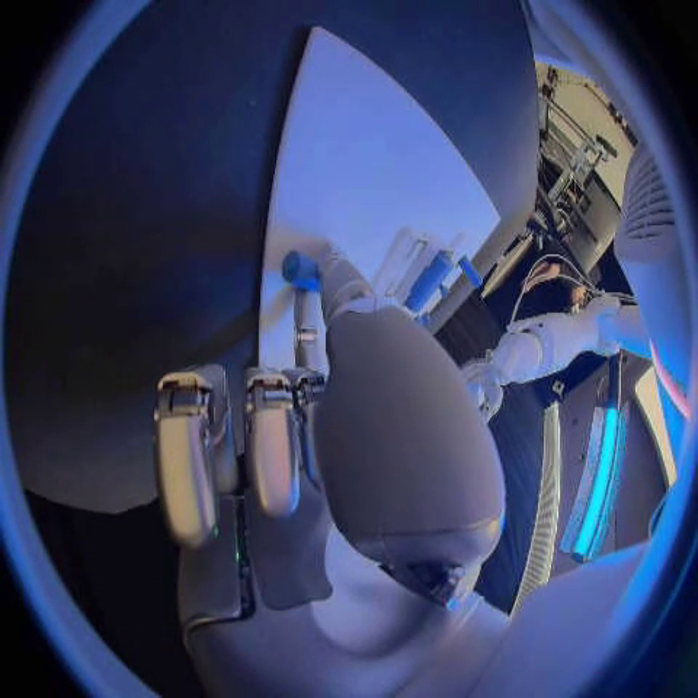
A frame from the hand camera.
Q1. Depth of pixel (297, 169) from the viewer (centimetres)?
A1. ~6.9 centimetres

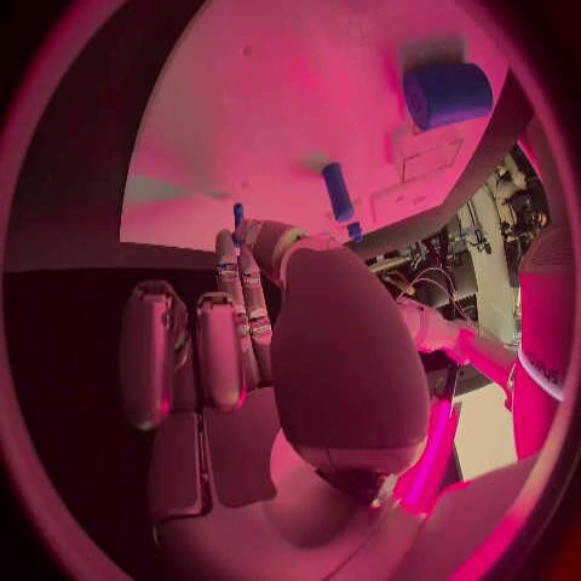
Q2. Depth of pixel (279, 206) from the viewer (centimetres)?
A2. ~16.5 centimetres

